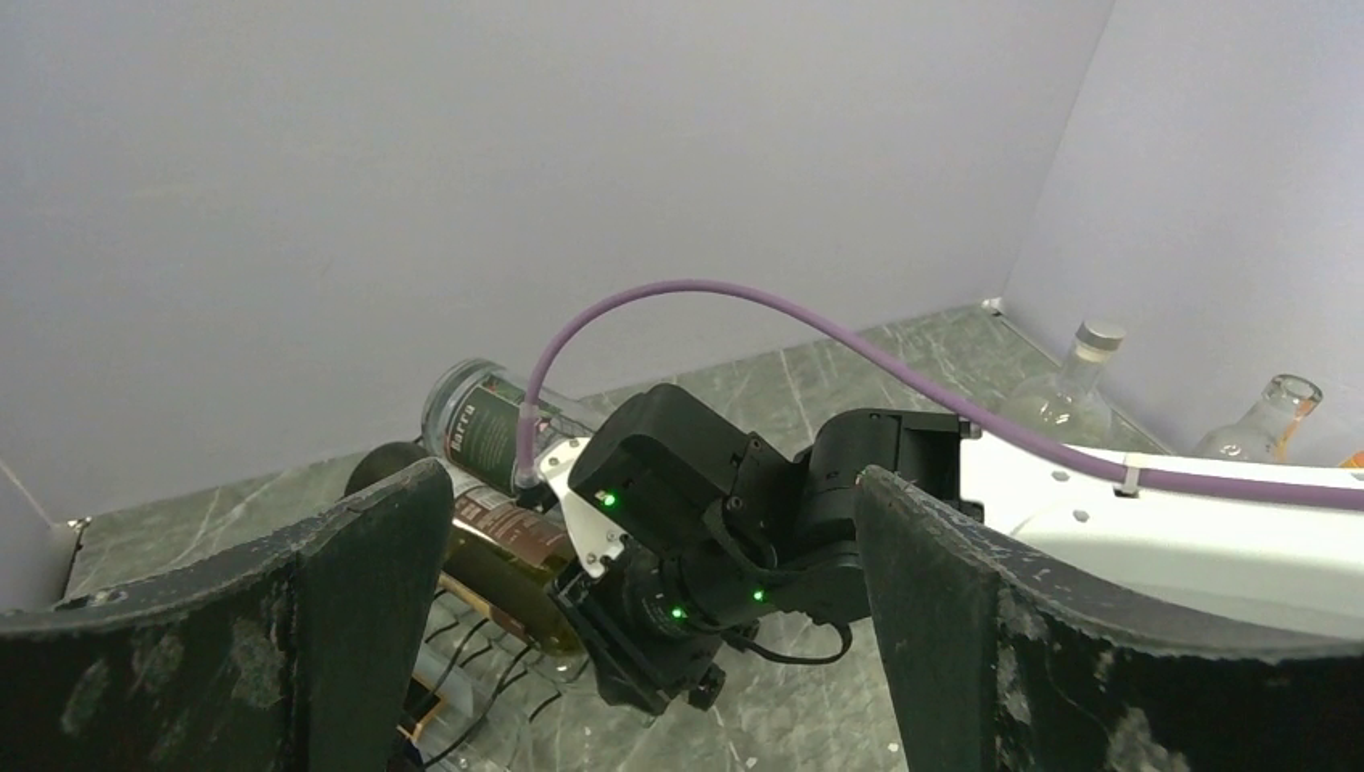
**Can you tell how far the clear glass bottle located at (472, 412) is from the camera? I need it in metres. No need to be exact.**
0.54 m

